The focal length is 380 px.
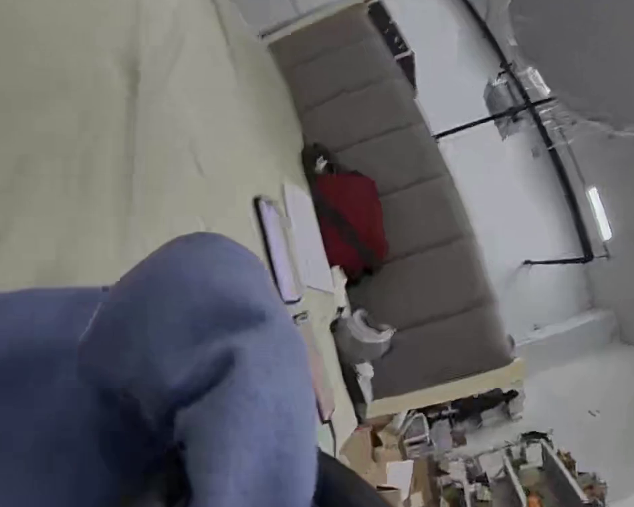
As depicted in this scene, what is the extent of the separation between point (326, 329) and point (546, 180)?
6567 mm

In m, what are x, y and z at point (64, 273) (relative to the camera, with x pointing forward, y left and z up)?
(0.181, 0.141, -0.011)

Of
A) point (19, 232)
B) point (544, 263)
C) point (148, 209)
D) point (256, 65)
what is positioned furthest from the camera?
point (544, 263)

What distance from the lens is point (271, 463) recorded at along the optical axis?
2.81 inches

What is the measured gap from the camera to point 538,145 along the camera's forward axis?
578.5 cm

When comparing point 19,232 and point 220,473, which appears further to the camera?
point 19,232

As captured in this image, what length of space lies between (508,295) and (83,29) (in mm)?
6798

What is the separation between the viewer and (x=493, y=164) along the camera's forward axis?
5995mm

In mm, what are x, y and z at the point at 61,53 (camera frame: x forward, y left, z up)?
(220, 189, 158)

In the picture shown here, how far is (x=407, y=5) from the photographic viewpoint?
634.4cm

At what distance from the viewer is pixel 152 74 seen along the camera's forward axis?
1.161 ft

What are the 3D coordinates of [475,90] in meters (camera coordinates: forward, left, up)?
(6.142, -2.922, 2.870)

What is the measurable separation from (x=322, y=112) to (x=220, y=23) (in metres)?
0.395

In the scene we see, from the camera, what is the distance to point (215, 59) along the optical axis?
576mm

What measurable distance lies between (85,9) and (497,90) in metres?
7.271

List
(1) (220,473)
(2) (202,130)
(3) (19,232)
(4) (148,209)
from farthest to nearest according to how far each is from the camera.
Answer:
(2) (202,130) → (4) (148,209) → (3) (19,232) → (1) (220,473)

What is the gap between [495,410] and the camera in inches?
229.86

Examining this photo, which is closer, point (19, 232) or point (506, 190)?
point (19, 232)

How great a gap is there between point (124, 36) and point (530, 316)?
6976 mm

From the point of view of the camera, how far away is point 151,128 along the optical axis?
0.323m

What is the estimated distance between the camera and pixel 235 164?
50.3cm

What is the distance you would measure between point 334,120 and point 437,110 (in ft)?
19.759

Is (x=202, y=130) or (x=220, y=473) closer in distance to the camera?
(x=220, y=473)
